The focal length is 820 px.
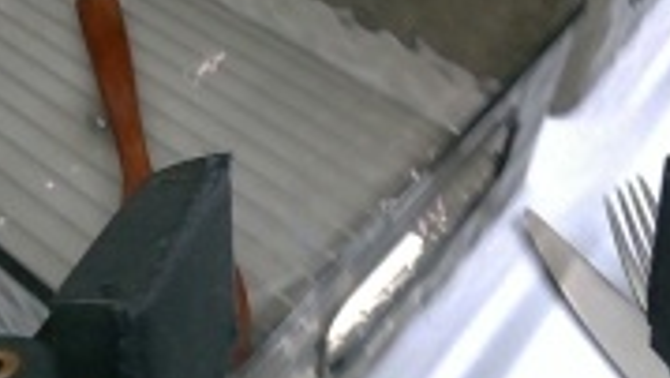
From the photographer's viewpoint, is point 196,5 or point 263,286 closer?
point 263,286

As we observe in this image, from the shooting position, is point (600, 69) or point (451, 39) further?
point (600, 69)

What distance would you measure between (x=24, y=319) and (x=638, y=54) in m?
0.25

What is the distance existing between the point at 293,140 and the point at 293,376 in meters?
0.12

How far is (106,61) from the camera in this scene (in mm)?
297

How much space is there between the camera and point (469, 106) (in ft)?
0.89

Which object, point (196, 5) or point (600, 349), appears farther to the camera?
point (196, 5)

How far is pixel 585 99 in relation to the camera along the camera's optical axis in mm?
297

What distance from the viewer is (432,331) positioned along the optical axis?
0.24m

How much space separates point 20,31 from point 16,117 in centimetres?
4.6

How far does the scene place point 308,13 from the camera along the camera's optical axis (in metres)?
0.30

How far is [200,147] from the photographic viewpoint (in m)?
0.28

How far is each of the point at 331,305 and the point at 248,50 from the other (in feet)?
0.54

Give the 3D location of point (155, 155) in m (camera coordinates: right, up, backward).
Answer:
(-0.059, 0.011, -0.274)

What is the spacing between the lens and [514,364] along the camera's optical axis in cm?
23.1

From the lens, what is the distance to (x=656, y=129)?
0.29 metres

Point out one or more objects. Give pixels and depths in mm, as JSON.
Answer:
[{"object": "knife", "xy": [600, 316], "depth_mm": 238}, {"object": "brown spoon", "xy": [114, 91], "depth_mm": 288}]

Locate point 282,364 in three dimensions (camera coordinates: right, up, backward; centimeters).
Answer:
(-1.0, -3.5, -16.2)
